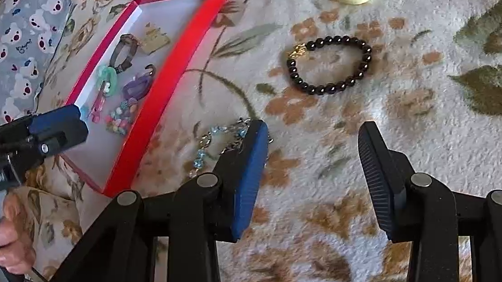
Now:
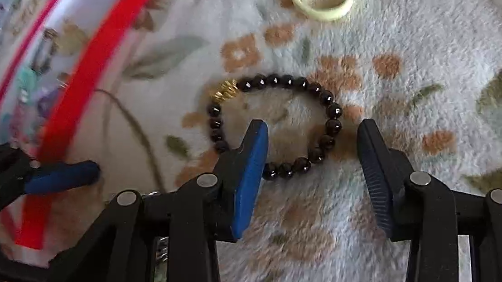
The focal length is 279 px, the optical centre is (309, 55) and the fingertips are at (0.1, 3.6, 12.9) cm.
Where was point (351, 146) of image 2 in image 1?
[378, 66]
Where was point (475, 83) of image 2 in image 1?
[452, 28]
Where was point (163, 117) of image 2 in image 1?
[252, 74]
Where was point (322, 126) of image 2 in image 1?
[360, 59]
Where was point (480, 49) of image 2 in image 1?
[454, 9]
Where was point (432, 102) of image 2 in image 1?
[426, 38]
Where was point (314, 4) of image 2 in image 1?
out of view
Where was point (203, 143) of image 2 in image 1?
[285, 83]
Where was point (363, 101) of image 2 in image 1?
[383, 41]
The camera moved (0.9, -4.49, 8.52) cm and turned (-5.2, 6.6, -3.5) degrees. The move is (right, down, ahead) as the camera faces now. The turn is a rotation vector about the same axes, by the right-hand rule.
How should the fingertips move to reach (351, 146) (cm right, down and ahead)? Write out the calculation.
Same point in image 1: (378, 66)
Lens distortion: small
Corrected for the turn = (378, 66) rotated by (5.2, -6.6, 3.5) degrees = (345, 44)
Parallax in y = 44 - 146 = -102 px
Pixels from centre = 44 - 55 = -11 px
Depth = (focal length * move down - pixels from centre * move ahead) / parallax = (279 * (-4.49) - (-11) * 8.52) / (-102) = (-1252.71 - (-93.72)) / (-102) = -1158.99 / (-102) = 11.4 cm
Right of the camera ~ 1.8 cm
Down from the camera ~ 3.9 cm
From the fingertips = (right, down, depth) - fingertips = (1.8, 3.9, 11.4) - (0.1, 3.6, 12.9) = (1.7, 0.3, -1.5) cm
Between the fingers? yes
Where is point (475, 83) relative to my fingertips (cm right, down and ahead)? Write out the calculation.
Same point in image 1: (452, 28)
Lens distortion: too large to triangulate
Depth by eye ~ 11.0 cm
Right of the camera ~ 7.5 cm
Down from the camera ~ 1.3 cm
From the fingertips = (right, down, depth) - fingertips = (7.5, 1.3, 11.0) - (0.1, 3.6, 12.9) = (7.4, -2.3, -1.9) cm
Between the fingers? no
